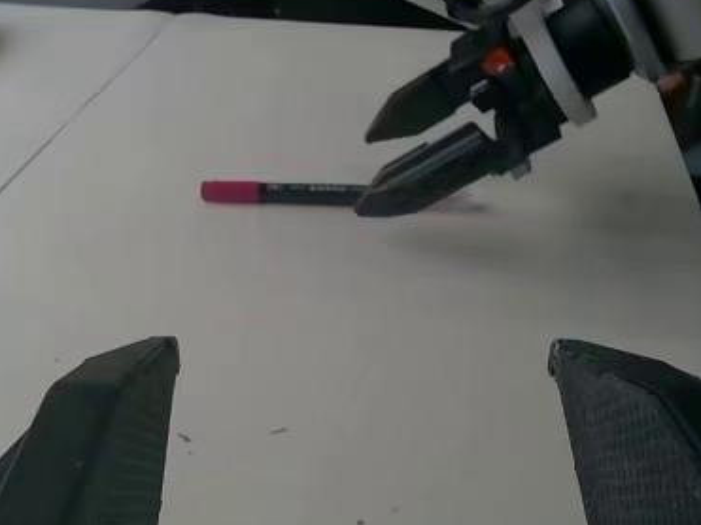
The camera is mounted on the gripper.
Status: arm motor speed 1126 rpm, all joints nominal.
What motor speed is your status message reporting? 1126 rpm
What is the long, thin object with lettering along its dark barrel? A marker pen
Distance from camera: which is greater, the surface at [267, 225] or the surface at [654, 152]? Measured from the camera, the farther of the surface at [267, 225] and the surface at [654, 152] is the surface at [654, 152].
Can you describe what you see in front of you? A marker is lying on a white surface that has a few small dark specks on it. Another robot gripper with dark, pointed fingers reaches in from the upper right over the marker. My own two dark gripper fingers are visible at the lower left and lower right.
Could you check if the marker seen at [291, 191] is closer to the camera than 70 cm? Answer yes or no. yes
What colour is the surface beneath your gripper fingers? White or light grey
